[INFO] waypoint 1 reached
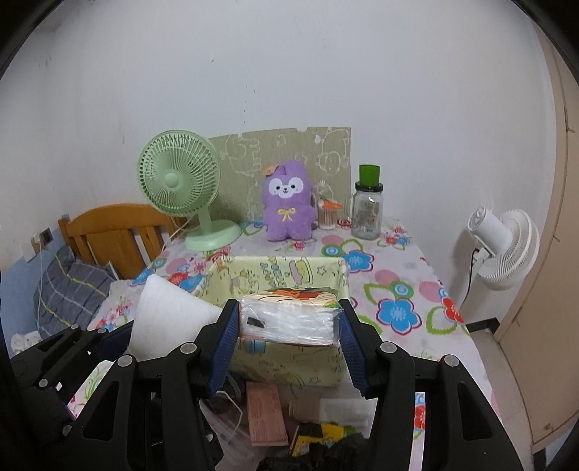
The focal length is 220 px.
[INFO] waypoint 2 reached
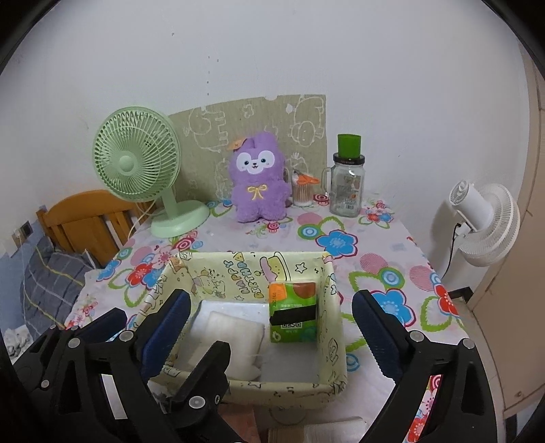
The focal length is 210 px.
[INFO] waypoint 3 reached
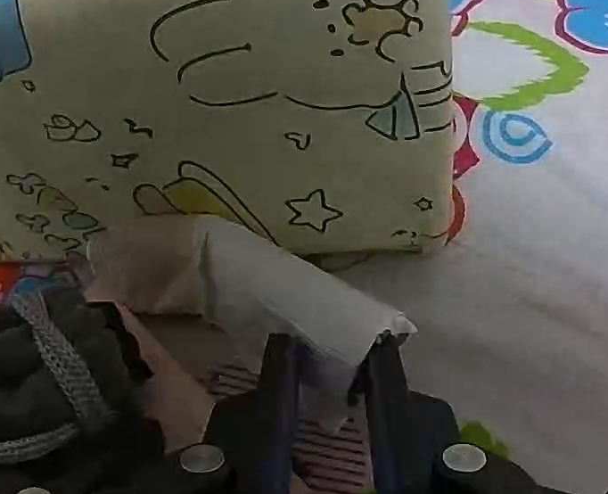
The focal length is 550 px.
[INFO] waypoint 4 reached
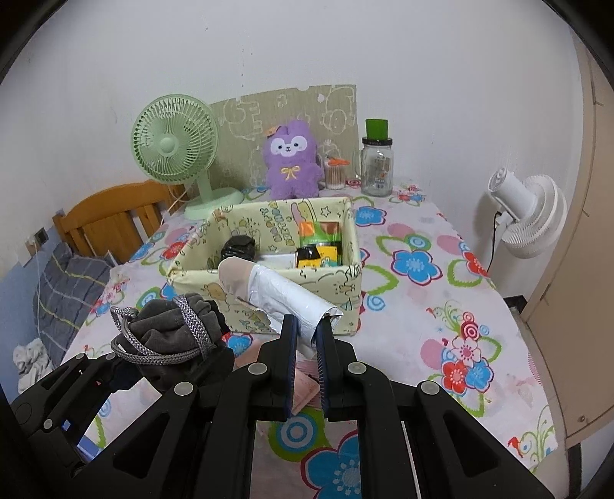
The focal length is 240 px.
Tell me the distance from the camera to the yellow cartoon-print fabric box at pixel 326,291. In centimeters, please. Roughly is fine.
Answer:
20 cm
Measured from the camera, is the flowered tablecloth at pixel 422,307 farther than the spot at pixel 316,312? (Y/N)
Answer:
Y
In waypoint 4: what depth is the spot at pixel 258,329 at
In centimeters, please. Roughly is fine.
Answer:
25 cm
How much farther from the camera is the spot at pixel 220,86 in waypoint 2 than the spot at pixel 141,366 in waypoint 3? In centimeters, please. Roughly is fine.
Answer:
30 cm
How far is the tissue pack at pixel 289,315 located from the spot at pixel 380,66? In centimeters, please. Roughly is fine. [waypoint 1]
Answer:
69 cm
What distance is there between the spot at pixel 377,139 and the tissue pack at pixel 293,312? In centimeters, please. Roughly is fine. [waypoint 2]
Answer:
52 cm
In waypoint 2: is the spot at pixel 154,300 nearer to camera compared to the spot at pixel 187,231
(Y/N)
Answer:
Y
